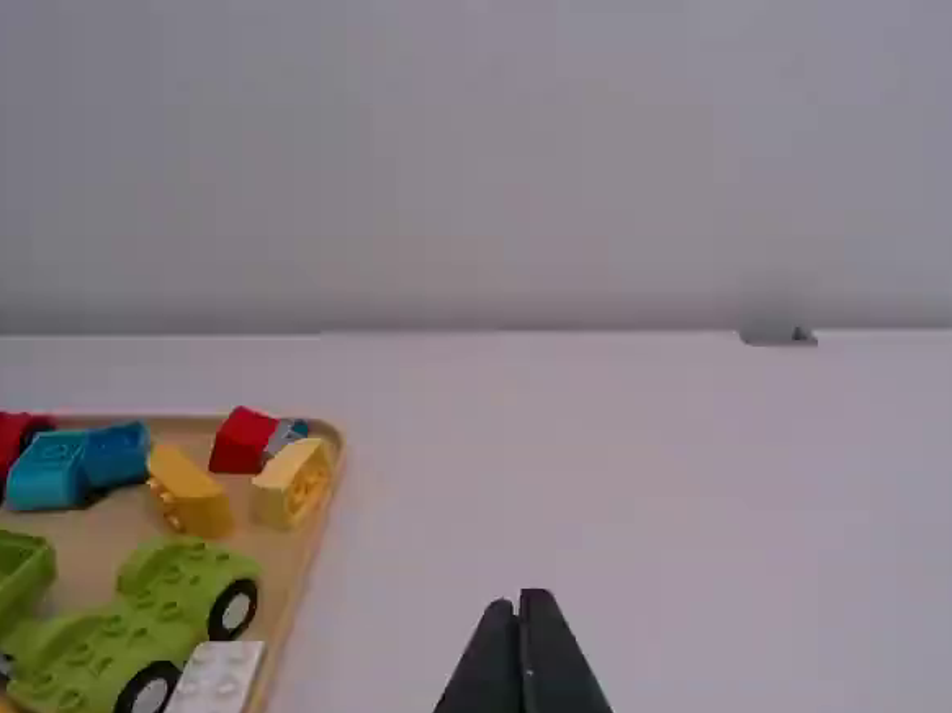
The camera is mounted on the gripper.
How do I get my jaws over to the white studded plate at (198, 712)? Need all three directions.
=> 131 mm to the left; 157 mm down; 106 mm forward
What forward distance along the tool axis separates the fingertips from the pale yellow block?
=> 226 mm
Find the left/right offset of the pale yellow block relative to the tips of the gripper.
=> 124 mm to the left
